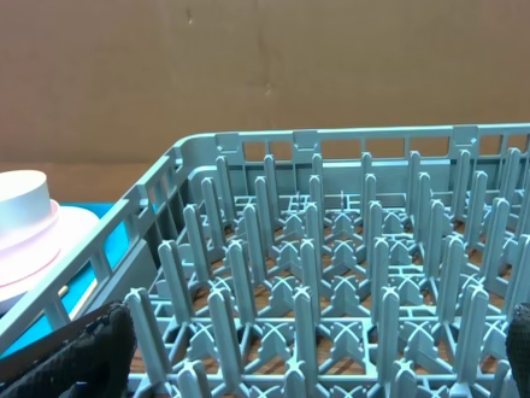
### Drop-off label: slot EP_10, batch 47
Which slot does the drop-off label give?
Slot EP_10

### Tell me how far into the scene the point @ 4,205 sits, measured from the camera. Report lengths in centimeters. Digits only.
35.7

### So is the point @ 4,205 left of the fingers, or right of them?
left

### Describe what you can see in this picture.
An empty plastic rack with rows of upright pegs fills most of the view, with a plain brown surface behind it. To the left are some white and pale pink rounded items on something bright blue. Dark gripper parts show at the lower left and right edges.

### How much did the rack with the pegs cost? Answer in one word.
Unknown

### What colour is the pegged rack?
The rack is a pale grey-blue.

